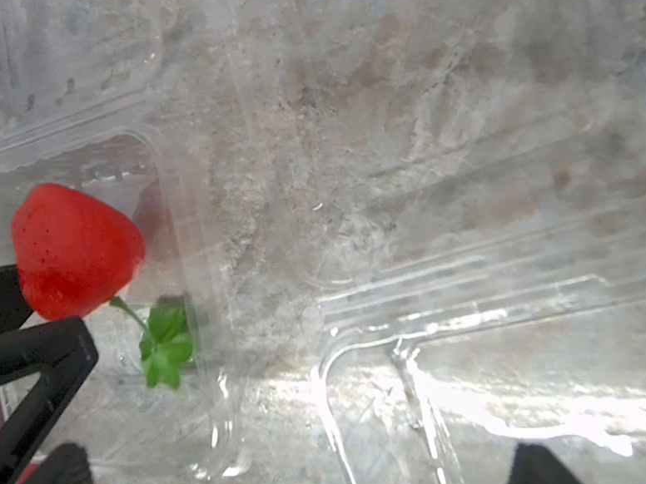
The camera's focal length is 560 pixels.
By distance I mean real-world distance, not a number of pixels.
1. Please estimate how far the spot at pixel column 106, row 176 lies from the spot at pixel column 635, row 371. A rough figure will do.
0.18 meters
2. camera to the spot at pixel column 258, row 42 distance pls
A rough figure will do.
0.17 meters
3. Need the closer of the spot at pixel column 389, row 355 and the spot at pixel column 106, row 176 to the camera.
the spot at pixel column 389, row 355
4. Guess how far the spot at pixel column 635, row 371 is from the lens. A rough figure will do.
0.15 meters
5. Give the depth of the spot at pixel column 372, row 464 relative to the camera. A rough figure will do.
0.19 meters
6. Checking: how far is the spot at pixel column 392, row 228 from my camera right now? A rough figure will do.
0.17 meters
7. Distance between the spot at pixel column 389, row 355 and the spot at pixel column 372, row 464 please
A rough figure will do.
0.04 meters
